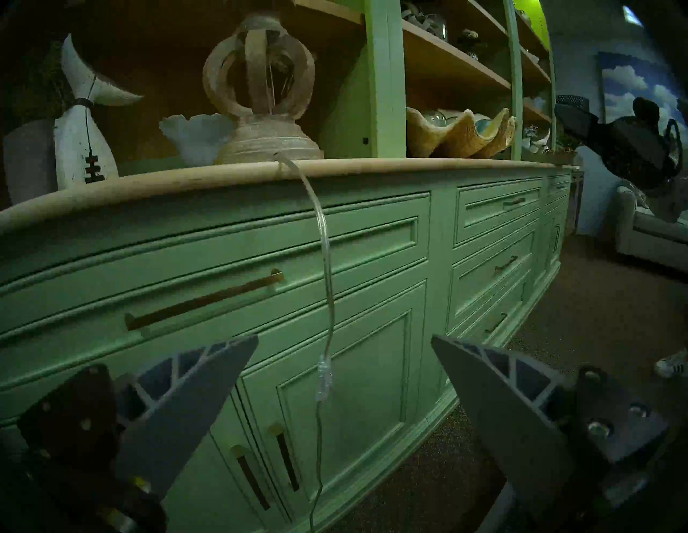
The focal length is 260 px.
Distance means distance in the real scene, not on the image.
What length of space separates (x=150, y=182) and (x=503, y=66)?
145.0cm

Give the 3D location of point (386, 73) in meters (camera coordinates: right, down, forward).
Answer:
(0.092, -0.417, 0.520)

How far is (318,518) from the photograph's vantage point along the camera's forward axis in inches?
19.57

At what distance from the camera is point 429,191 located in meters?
0.483

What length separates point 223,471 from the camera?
32.4cm

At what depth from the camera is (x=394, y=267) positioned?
0.463 m

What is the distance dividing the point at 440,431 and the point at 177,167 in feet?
3.424

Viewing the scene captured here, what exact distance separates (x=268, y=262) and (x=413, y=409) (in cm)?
59.5

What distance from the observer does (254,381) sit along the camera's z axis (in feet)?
1.073

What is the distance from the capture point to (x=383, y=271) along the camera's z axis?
44.8 centimetres

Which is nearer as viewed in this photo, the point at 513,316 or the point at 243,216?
the point at 243,216

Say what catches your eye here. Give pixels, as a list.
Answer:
- cable (323, 238)

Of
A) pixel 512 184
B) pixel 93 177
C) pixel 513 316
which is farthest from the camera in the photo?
pixel 513 316

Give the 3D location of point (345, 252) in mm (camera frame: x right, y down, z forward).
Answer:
(2, -20, 386)

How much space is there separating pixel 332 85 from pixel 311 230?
0.479 metres

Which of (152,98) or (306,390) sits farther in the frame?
(152,98)

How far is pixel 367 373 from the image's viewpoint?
1.616ft

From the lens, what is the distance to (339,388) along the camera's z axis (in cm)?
44.8
